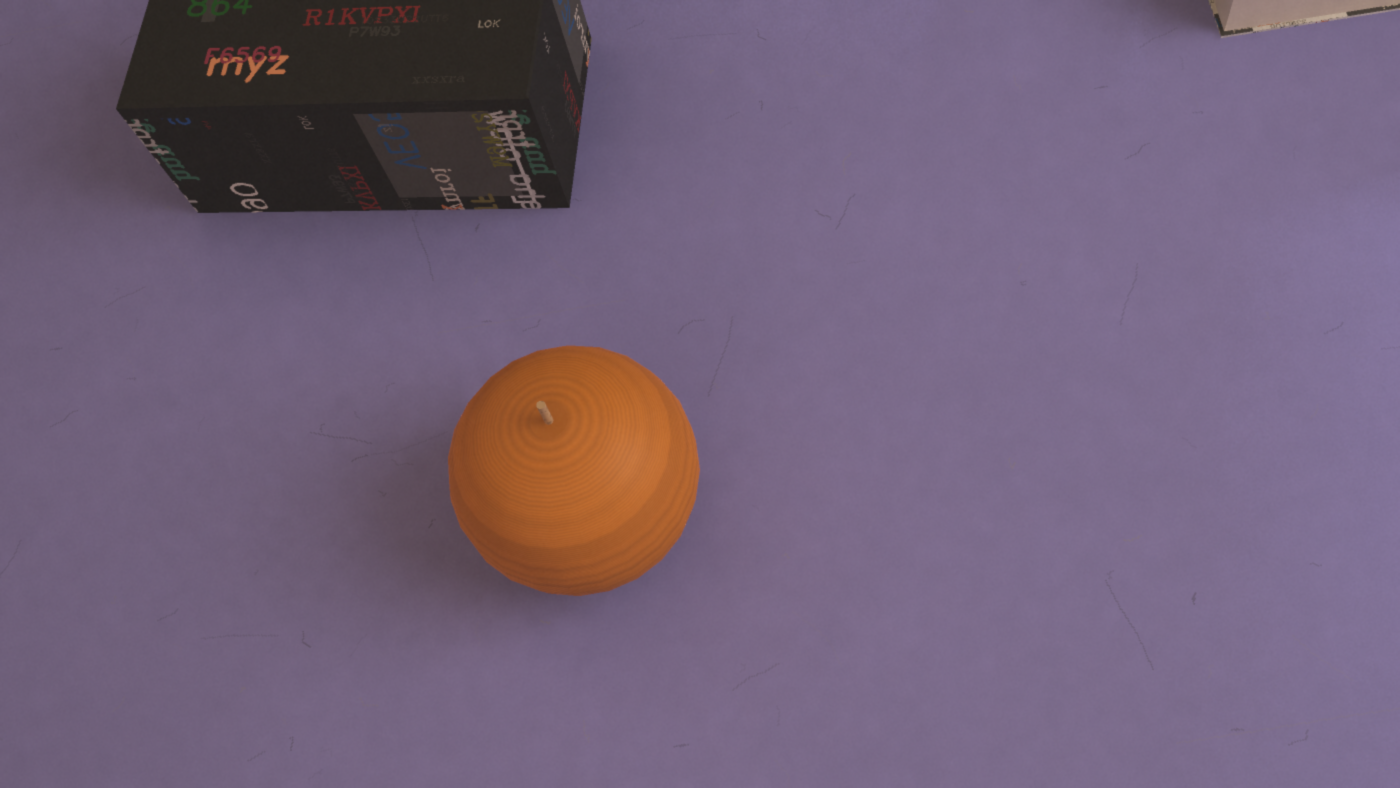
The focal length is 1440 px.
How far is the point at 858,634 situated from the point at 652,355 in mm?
119

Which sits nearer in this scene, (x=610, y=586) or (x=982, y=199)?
(x=610, y=586)

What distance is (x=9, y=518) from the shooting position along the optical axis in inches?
19.42

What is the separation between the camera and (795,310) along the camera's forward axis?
490mm

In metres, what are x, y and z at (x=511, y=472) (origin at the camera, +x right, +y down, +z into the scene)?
(-0.053, 0.022, 0.402)

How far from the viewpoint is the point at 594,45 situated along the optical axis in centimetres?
55.3

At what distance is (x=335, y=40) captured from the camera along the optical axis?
484 millimetres

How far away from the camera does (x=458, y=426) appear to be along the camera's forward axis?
0.424 metres

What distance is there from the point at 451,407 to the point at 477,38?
123 millimetres

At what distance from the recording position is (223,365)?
1.672ft

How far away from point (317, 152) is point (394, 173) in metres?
0.027

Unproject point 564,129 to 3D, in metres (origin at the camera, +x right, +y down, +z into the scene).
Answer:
(-0.048, -0.094, 0.511)

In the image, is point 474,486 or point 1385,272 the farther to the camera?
point 1385,272

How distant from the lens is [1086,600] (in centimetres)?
43.3

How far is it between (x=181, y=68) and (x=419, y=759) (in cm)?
24.3

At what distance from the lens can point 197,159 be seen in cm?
50.8

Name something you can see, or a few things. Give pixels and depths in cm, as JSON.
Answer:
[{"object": "box", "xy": [361, 102], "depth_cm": 47.2}]

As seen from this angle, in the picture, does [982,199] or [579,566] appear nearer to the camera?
[579,566]
